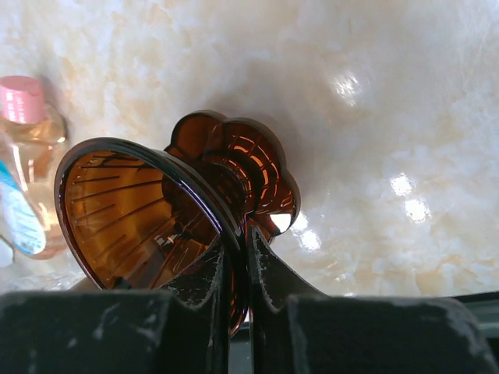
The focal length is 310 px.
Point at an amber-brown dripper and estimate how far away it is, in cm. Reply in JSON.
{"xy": [143, 210], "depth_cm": 18.2}
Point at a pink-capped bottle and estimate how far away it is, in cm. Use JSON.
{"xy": [33, 144], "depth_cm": 27.5}
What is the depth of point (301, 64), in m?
0.168
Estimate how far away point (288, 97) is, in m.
0.180
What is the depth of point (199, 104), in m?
0.210
